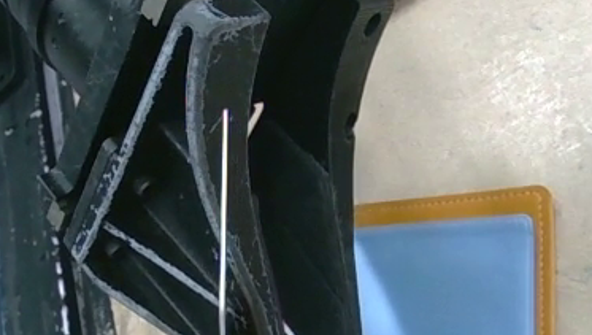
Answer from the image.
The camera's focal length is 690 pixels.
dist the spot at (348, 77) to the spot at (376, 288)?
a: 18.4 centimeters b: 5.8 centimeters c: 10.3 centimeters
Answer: c: 10.3 centimeters
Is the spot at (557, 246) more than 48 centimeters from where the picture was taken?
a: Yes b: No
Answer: b: No
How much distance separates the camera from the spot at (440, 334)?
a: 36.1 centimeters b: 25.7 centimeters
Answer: b: 25.7 centimeters
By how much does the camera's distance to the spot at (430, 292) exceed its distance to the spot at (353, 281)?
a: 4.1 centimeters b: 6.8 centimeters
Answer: a: 4.1 centimeters
